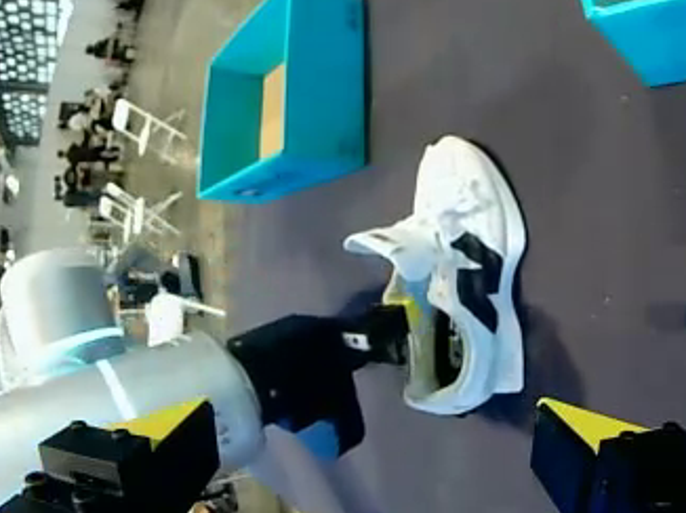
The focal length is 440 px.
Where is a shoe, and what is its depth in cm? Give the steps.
Position in the image: (457, 253)
Edges: (416, 187), (496, 392)
Apparent size = √((496 - 416)² + (392 - 187)²) = 220 px
Actual size ≈ 22.4 cm
Distance = focal length × actual size / apparent size = 440 × 22.4 / 220 = 44.8 cm
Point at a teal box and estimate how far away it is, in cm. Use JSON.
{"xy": [308, 24], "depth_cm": 58.6}
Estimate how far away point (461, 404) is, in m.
0.395
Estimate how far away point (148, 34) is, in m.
5.810
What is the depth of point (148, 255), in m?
3.535
